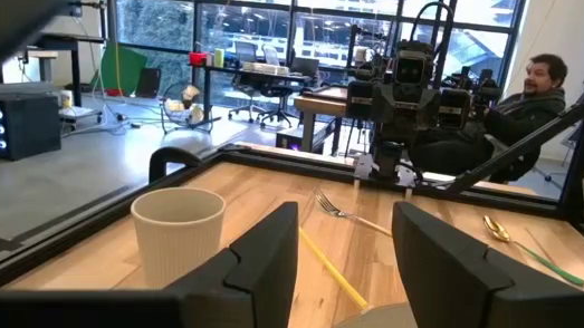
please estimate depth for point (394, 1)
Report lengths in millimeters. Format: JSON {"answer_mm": 4050}
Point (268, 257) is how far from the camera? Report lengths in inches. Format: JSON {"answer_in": 2.8}
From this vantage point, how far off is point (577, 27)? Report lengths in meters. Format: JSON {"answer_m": 3.379}
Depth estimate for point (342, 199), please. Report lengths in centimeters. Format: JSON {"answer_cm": 67.2}
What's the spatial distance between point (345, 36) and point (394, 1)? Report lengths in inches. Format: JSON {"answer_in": 26.6}
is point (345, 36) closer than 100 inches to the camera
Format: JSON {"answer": false}
